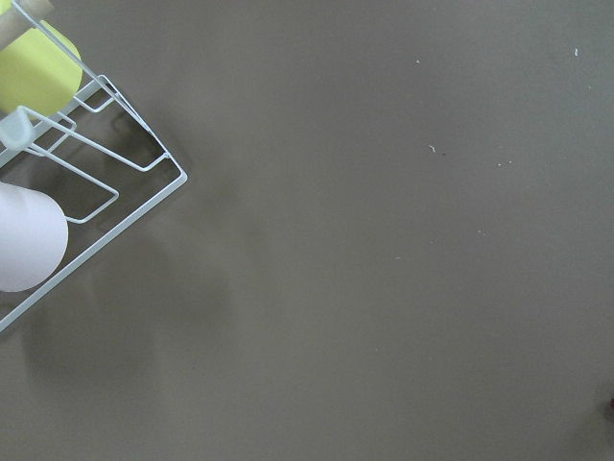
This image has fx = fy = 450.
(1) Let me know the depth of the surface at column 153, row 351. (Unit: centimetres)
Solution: around 38.9 centimetres
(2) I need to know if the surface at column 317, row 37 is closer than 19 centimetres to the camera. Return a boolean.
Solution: false
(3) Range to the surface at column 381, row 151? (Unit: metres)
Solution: around 0.408 metres
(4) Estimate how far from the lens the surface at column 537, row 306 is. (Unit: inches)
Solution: around 14.8 inches
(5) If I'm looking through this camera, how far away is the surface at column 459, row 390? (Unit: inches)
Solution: around 14.5 inches
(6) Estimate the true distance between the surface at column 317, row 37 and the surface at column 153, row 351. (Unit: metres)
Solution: around 0.328 metres
